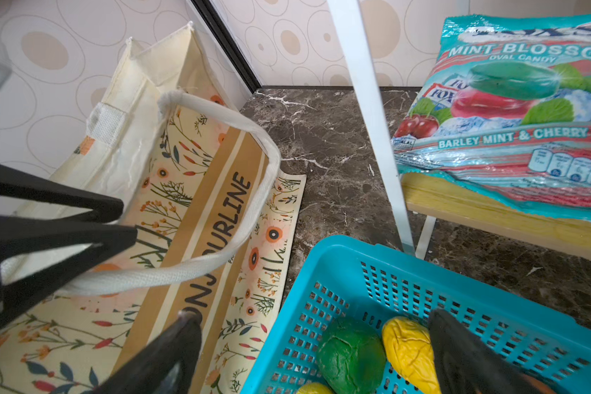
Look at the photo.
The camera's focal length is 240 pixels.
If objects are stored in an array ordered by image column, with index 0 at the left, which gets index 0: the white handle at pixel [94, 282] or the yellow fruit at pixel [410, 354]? The white handle
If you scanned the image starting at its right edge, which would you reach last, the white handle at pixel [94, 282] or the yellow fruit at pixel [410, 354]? The white handle
